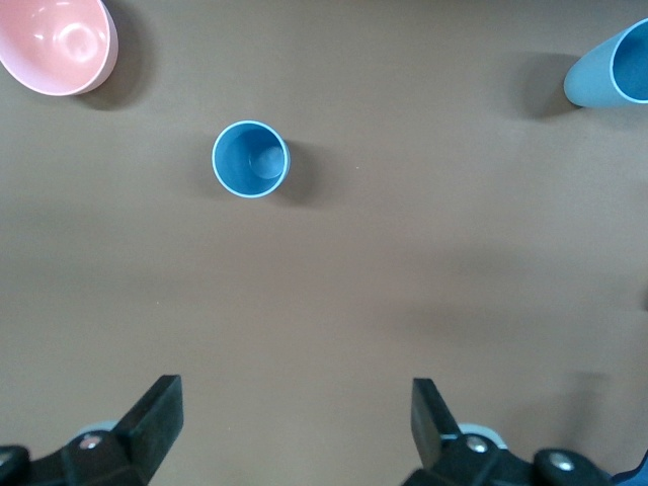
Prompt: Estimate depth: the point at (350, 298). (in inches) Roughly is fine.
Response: It's 21 inches away.

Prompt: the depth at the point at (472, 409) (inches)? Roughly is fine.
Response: Close to 23 inches.

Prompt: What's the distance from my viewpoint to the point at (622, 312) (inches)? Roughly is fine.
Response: It's roughly 21 inches from the lens.

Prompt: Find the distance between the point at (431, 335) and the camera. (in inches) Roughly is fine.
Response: 22 inches or so.

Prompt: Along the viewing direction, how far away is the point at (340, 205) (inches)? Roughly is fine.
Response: Depth: 20 inches.

